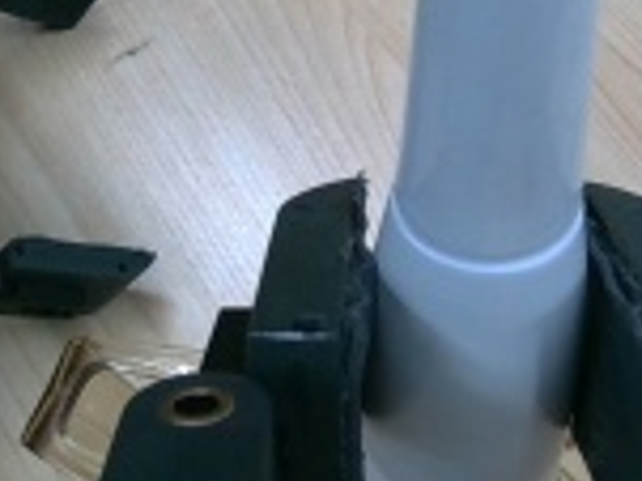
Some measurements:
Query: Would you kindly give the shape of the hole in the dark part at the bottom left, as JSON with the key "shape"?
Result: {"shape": "round"}
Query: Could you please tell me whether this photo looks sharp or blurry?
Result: The photo looks rather blurry, with soft edges and little fine detail.
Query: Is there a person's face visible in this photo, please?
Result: No, there isn't.
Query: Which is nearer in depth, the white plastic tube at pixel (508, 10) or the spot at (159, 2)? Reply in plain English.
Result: The white plastic tube at pixel (508, 10).
